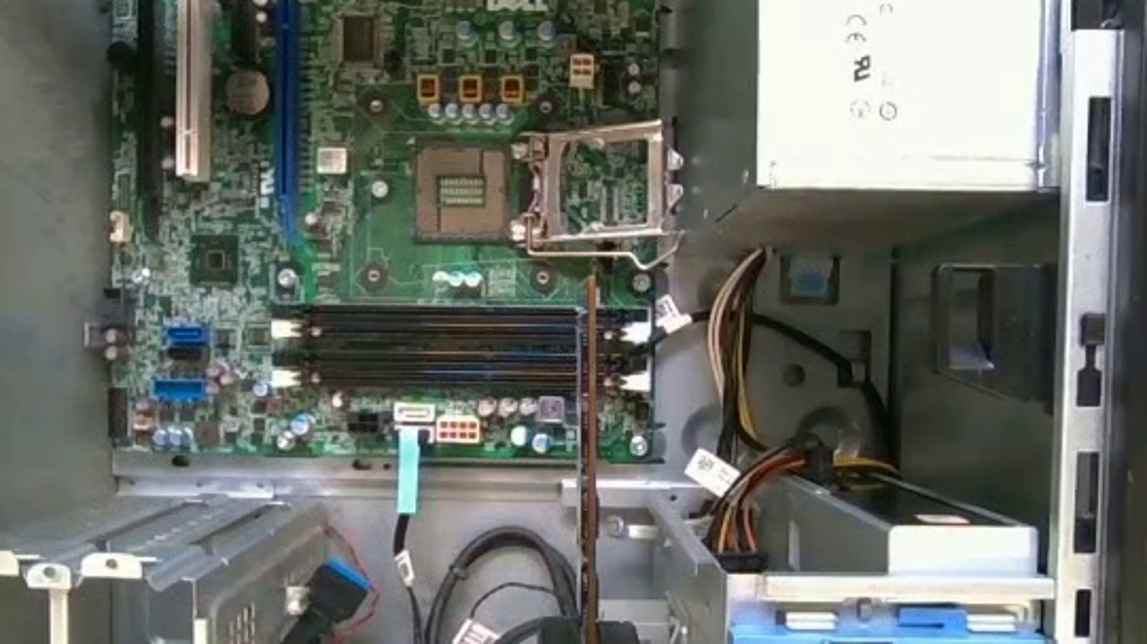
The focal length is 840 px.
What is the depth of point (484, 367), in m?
0.37
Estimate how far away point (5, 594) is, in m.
0.31
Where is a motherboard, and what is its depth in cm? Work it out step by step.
Position in the image: (389, 136)
Opposite edges: (114, 178), (669, 202)
Size in pixels = sqrt((669 - 114)^2 + (202 - 178)^2) = 556 px
Actual size: about 24.7 cm
Distance = focal length * actual size / size in pixels = 840 * 24.7 / 556 = 37.3 cm
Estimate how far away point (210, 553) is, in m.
0.28
